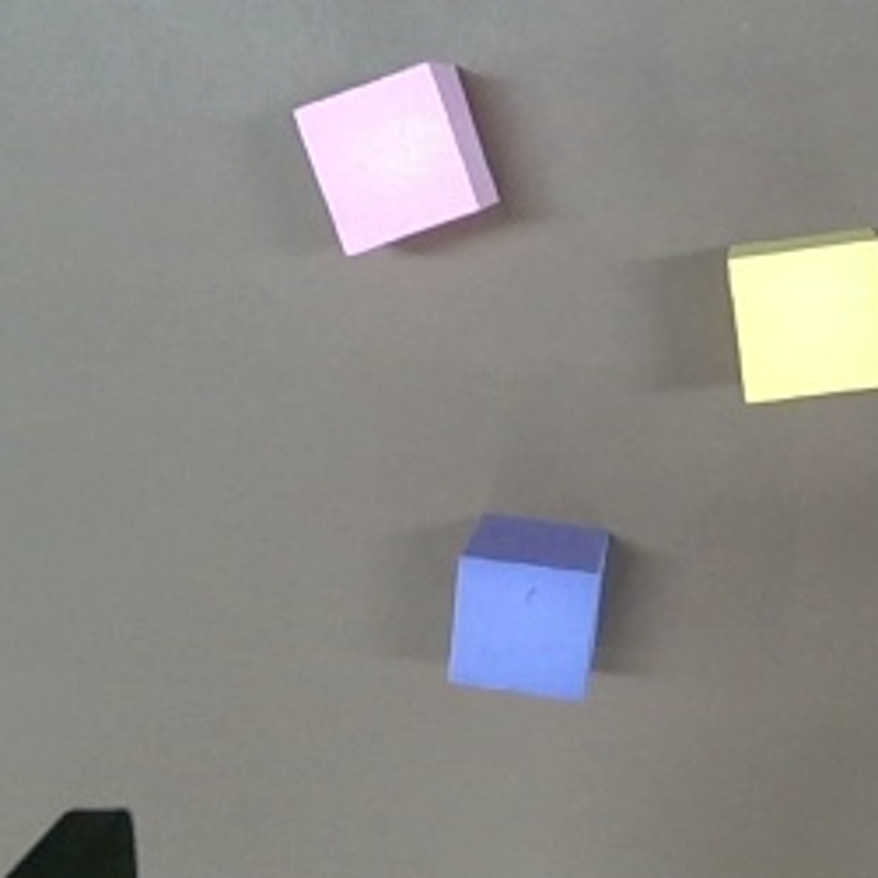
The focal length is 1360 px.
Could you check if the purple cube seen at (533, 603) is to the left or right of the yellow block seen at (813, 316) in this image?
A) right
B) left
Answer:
B
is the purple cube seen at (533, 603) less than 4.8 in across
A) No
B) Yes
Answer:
B
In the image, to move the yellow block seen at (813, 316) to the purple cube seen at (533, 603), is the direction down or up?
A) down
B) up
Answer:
A
